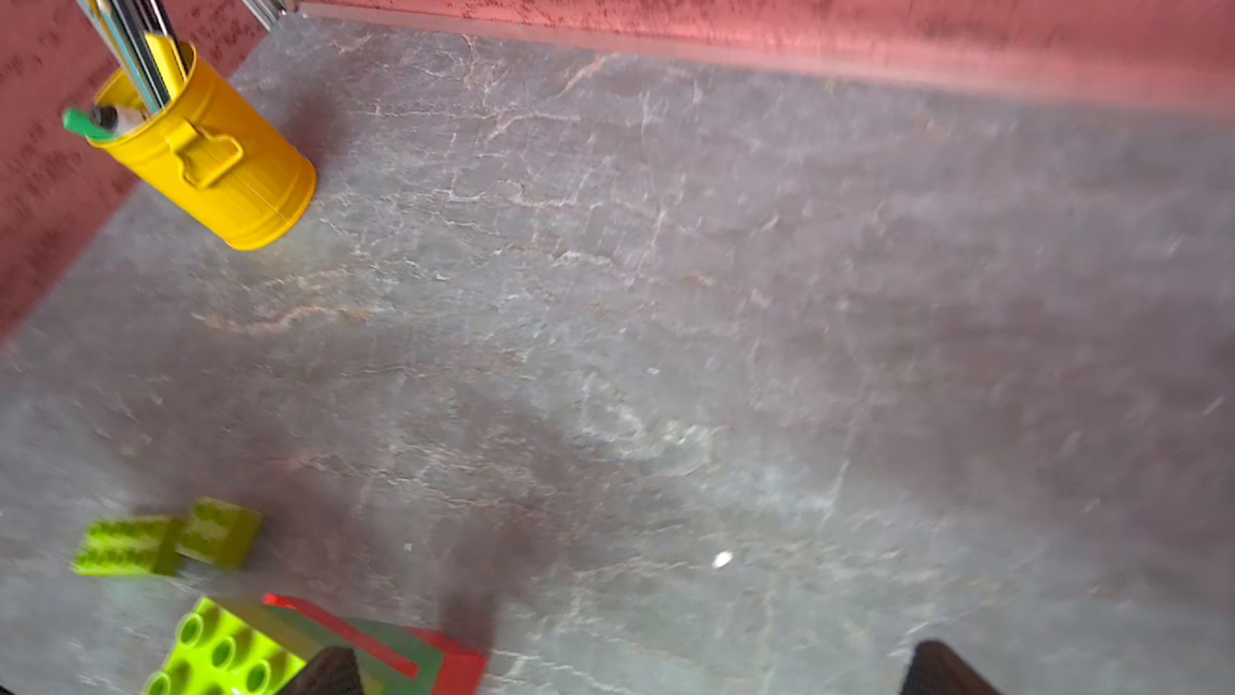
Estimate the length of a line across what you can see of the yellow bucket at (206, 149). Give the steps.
Physical size ≈ 8.4 cm
Edges: (175, 204), (255, 111)
Apparent size = √((255 - 175)² + (204 - 111)²) = 123 px
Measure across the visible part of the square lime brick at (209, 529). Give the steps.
Physical size ≈ 3.9 cm
Edges: (185, 522), (251, 543)
Apparent size = √((251 - 185)² + (543 - 522)²) = 69 px
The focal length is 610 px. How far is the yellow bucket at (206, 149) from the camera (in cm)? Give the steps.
Distance from the camera = focal length · physical size / apparent size = 610 · 8.4 / 123 = 41.7 cm
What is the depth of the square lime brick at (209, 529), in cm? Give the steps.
Distance from the camera = focal length · physical size / apparent size = 610 · 3.9 / 69 = 34.5 cm
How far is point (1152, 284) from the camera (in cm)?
27.1
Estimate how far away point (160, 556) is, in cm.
36.0
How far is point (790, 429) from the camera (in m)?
0.294
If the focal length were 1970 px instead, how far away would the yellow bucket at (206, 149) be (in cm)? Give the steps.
Distance from the camera = focal length · physical size / apparent size = 1970 · 8.4 / 123 = 134.5 cm
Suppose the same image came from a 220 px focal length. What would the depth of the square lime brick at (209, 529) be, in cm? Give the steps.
Distance from the camera = focal length · physical size / apparent size = 220 · 3.9 / 69 = 12.4 cm
